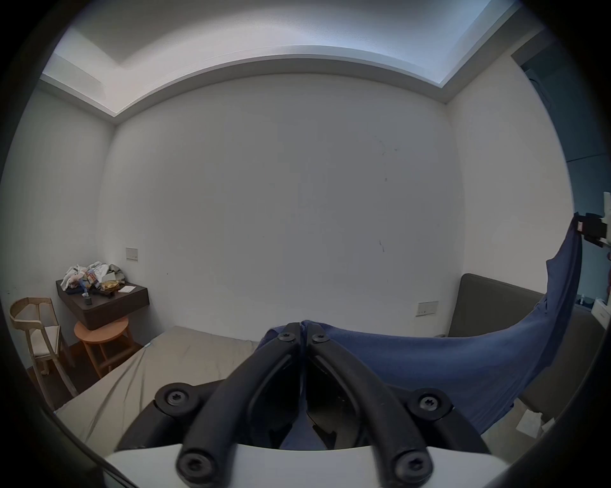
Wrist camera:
| distance from camera to the spot at <298, 287> (centimeters) | 99.4 |
| spatial distance the spot at <414, 297> to the spot at <298, 269> (centimeters) | 75.1 |
| the spot at <210, 216> depth value (centimeters) | 99.1 |
| distance from camera to the spot at <211, 280> (centimeters) | 100.5 |
| distance from the spot at <374, 150> to the spot at <210, 216> (centimeters) | 107.3 |
